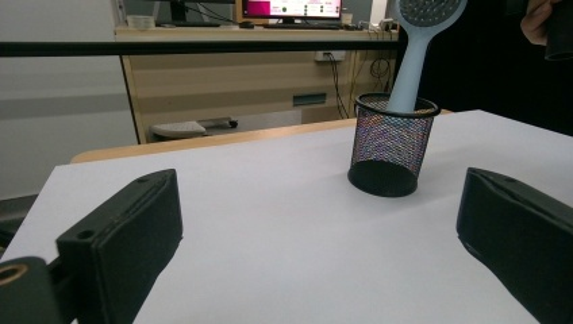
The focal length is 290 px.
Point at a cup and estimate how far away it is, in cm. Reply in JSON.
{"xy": [392, 132], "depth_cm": 29.2}
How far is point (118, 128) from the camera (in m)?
1.278
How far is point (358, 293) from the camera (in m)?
0.208
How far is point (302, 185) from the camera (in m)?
0.342
